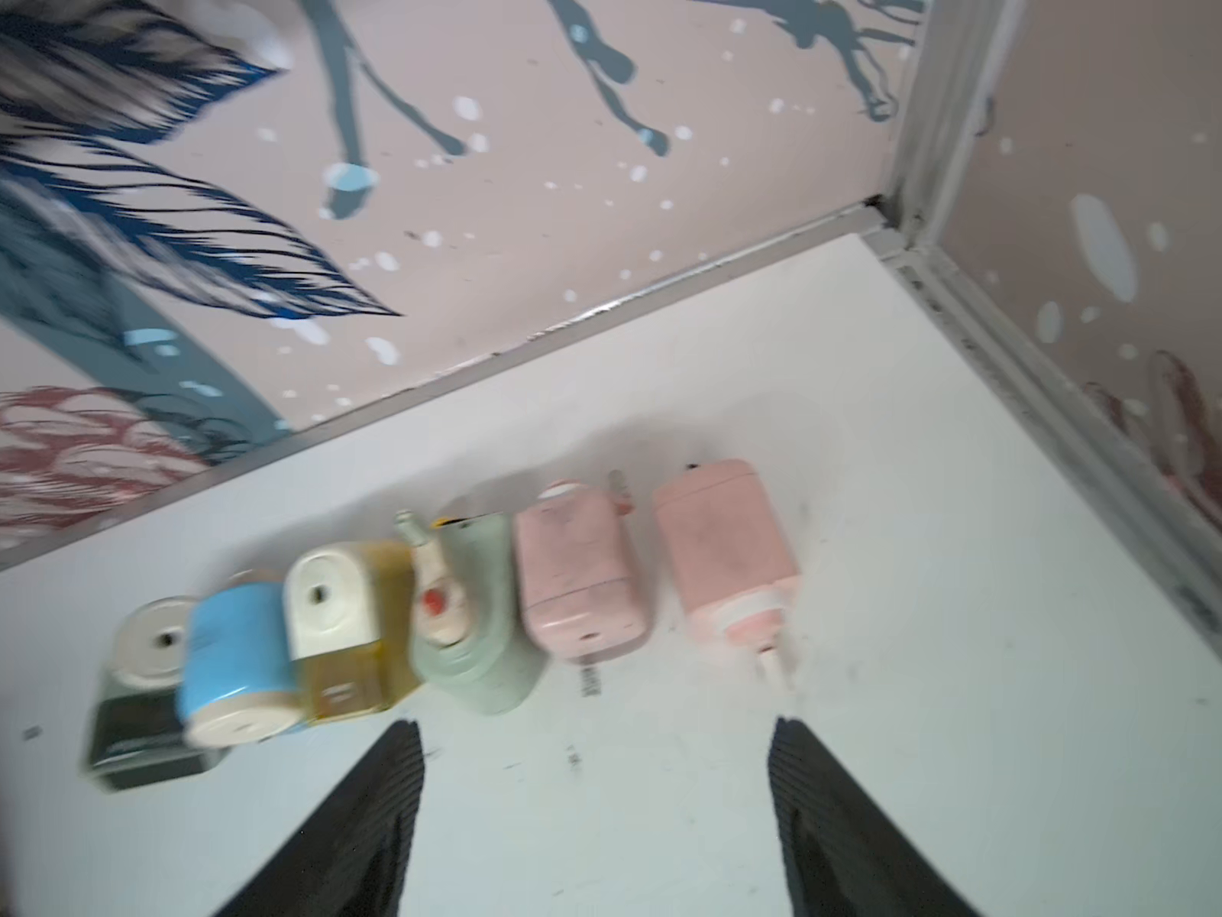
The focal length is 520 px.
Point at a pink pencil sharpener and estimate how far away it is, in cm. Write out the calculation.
Location: (587, 619)
Edges: (521, 581), (634, 561)
Span in pixels = √((634 - 521)² + (581 - 561)²) = 115 px
Actual span ≈ 5.5 cm
Distance = focal length × actual span / span in pixels = 520 × 5.5 / 115 = 24.9 cm
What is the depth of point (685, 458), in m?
0.350
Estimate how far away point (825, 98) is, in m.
0.370
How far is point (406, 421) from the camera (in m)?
0.423
